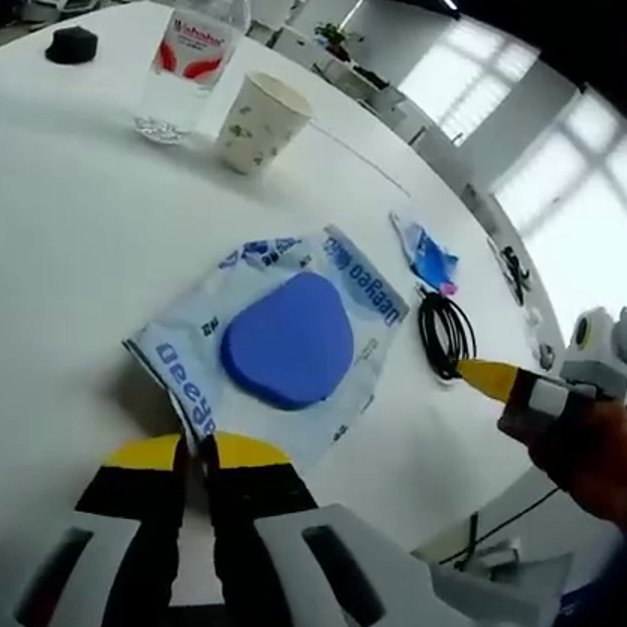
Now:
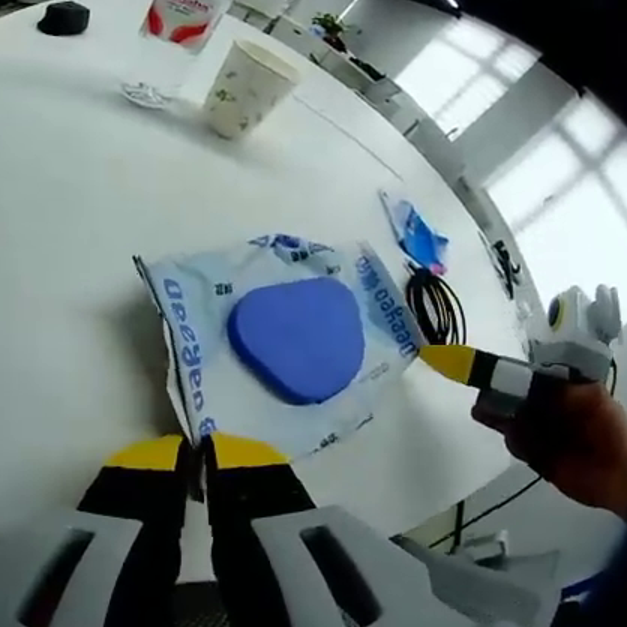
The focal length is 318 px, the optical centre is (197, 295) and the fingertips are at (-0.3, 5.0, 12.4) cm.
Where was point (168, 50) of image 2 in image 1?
[182, 86]
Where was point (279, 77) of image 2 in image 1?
[293, 112]
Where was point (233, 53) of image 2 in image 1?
[246, 87]
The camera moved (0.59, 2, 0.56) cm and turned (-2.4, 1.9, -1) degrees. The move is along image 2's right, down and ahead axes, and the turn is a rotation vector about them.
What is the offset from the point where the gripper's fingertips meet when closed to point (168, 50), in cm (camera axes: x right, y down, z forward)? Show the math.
Same point in image 1: (182, 86)
Lens distortion: too large to triangulate
Estimated depth ≈ 18.5 cm
Right of the camera ≈ -2.1 cm
Down from the camera ≈ -18.4 cm
From the fingertips = (right, down, depth) - fingertips = (-2.1, -18.4, 18.5) - (-0.3, 5.0, 12.4) = (-1.8, -23.4, 6.1) cm
Between the fingers? no
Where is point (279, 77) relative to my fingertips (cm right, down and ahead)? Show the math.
Same point in image 1: (293, 112)
Lens distortion: too large to triangulate
Estimated depth ≈ 19.4 cm
Right of the camera ≈ 6.3 cm
Down from the camera ≈ -16.6 cm
From the fingertips = (right, down, depth) - fingertips = (6.3, -16.6, 19.4) - (-0.3, 5.0, 12.4) = (6.6, -21.6, 7.0) cm
Between the fingers? no
